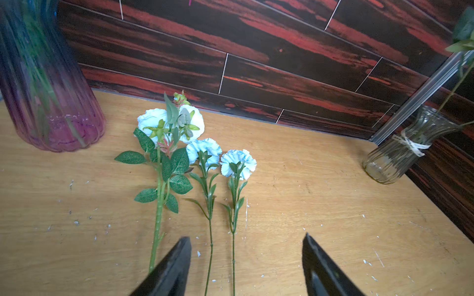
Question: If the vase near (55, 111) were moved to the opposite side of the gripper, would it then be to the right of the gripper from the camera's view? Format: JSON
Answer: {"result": "yes"}

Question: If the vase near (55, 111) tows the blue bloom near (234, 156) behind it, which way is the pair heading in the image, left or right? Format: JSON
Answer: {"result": "left"}

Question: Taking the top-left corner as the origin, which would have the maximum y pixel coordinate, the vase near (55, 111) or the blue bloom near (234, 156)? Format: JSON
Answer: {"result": "the blue bloom"}

